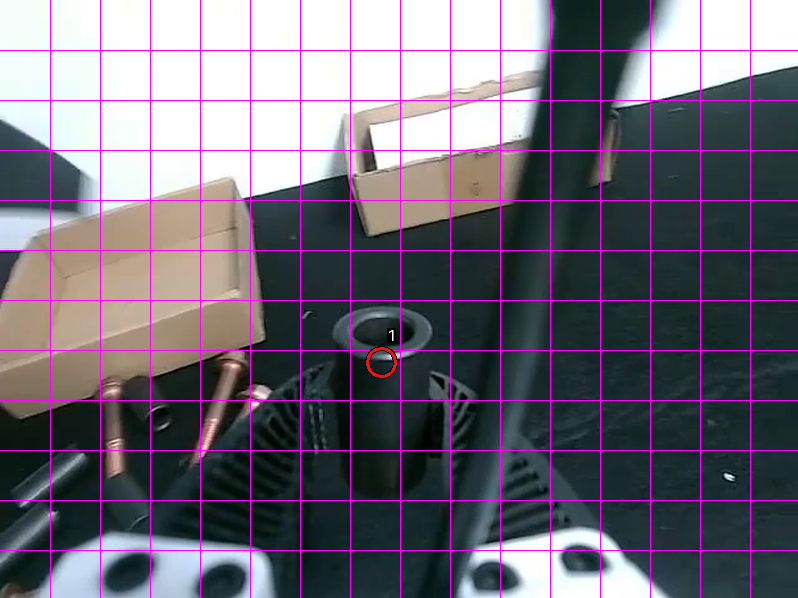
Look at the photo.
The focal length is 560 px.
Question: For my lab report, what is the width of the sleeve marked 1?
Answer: 1.8 centimeters.

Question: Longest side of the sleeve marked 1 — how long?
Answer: 4.2 centimeters.

